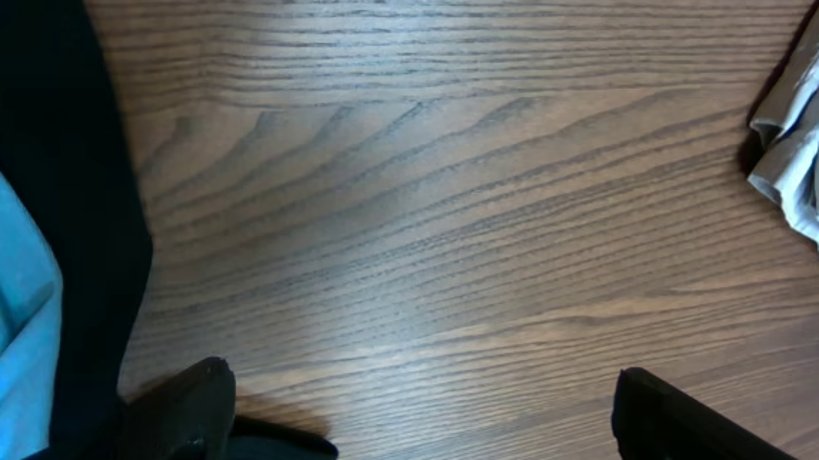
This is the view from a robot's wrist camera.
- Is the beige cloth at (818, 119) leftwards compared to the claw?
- no
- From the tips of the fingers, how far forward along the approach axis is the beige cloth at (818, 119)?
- 0.182 metres
